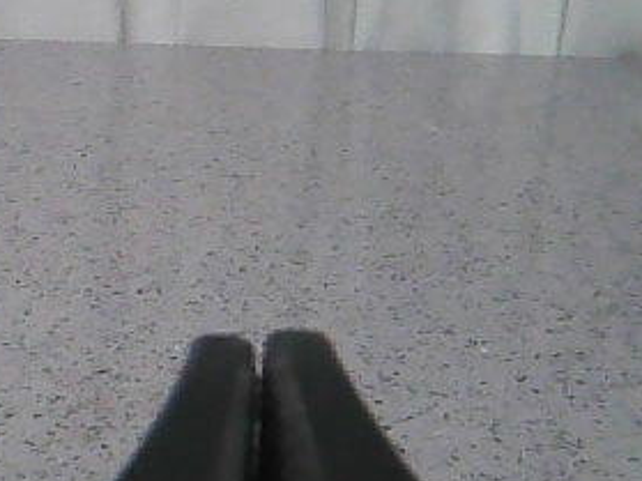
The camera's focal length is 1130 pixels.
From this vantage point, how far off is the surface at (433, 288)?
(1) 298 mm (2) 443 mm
2
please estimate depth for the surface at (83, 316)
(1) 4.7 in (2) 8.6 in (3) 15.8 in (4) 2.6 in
3
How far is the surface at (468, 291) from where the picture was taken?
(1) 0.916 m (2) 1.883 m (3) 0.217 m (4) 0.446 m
4
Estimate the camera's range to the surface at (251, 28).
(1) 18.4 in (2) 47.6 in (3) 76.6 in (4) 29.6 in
4
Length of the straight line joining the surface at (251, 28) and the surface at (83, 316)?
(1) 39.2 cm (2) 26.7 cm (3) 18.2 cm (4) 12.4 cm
1
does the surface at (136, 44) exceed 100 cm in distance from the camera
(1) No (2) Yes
1
